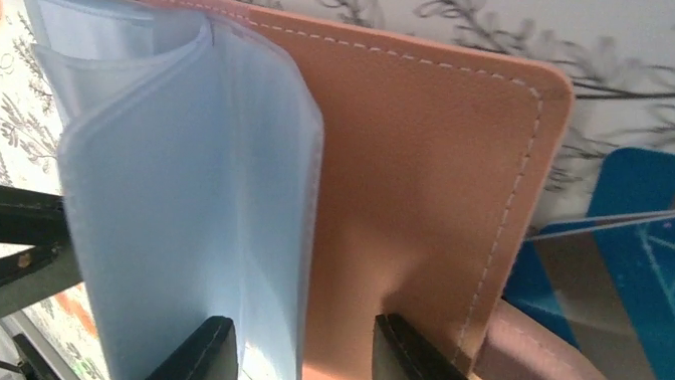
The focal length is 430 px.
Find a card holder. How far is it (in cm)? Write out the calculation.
Position in the image: (189, 150)
Endpoints: (65, 193), (313, 215)
Apparent size = √((313 − 65)² + (215 − 193)²) = 249 px
Physical size ≈ 4.7 cm
Depth = focal length × physical size / apparent size = 430 × 4.7 / 249 = 8.1 cm
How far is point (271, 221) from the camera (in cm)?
10.0
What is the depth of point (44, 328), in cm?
39.4
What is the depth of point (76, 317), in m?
0.297
